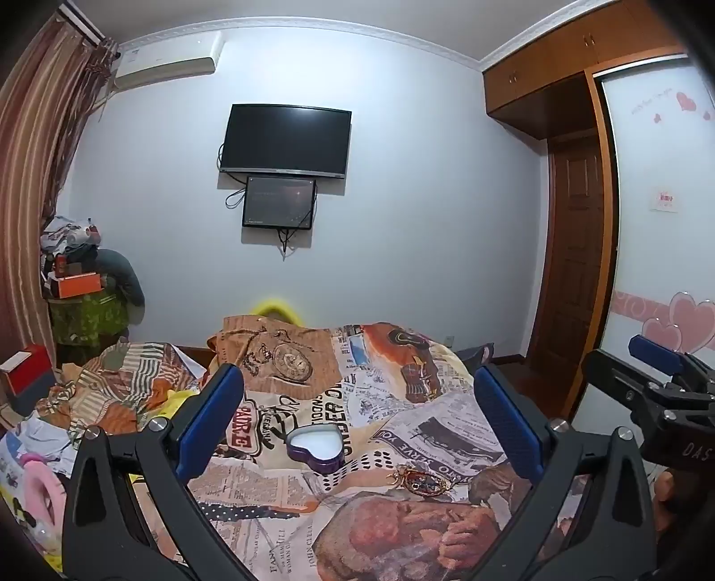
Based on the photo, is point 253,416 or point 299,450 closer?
point 299,450

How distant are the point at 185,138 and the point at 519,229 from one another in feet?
8.106

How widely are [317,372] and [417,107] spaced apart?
67.93 inches

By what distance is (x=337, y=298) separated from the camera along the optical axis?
165.5 centimetres

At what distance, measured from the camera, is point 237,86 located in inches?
49.43

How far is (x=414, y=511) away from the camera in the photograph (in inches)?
9.10

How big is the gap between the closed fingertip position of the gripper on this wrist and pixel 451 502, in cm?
27.7

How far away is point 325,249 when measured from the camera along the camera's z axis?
158.4 cm

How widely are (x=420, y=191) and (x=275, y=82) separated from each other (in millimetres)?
1187

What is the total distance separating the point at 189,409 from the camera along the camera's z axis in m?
0.072

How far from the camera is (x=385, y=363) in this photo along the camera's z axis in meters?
0.837

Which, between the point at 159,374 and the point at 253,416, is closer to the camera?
the point at 253,416

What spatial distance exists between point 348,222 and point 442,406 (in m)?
1.251

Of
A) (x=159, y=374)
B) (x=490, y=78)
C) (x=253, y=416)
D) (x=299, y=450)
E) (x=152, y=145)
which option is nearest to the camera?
(x=299, y=450)

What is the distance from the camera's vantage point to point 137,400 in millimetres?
647

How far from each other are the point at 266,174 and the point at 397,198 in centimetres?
79.7

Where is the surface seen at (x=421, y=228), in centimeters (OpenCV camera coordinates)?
(39.9, -37.7, 169.4)

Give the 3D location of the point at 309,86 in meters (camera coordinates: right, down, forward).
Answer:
(-0.304, -1.263, 1.363)

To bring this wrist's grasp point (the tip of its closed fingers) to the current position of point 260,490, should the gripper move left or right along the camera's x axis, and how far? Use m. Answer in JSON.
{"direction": "left", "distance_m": 0.139}

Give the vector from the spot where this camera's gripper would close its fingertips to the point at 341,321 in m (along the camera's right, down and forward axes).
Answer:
(-0.104, 0.173, 1.556)

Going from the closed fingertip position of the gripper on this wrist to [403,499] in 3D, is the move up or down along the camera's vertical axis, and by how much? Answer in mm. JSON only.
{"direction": "down", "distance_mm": 229}

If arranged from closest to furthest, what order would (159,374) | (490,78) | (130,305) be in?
(159,374) < (130,305) < (490,78)

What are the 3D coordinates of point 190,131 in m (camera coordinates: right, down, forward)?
(-1.030, -0.958, 1.251)

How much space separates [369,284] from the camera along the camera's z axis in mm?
1684

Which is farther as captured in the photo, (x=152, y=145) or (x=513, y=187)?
(x=513, y=187)

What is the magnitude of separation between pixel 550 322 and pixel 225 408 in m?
2.353

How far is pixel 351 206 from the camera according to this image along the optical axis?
157.0 cm
